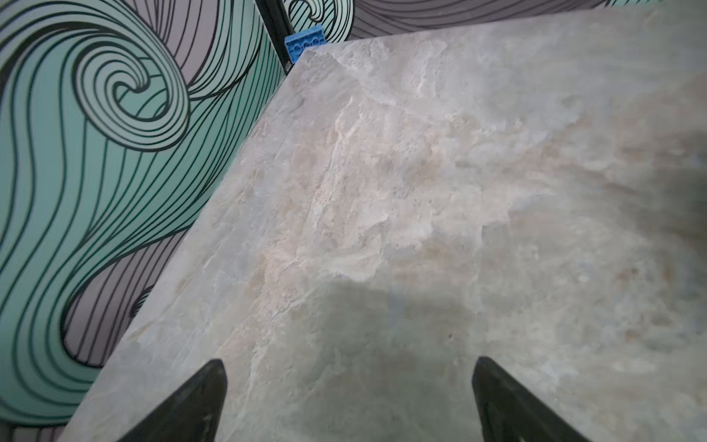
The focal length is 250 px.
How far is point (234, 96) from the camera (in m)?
0.361
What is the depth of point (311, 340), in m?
0.176
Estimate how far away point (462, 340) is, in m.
0.151
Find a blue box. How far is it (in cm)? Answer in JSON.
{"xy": [310, 37], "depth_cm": 41.5}
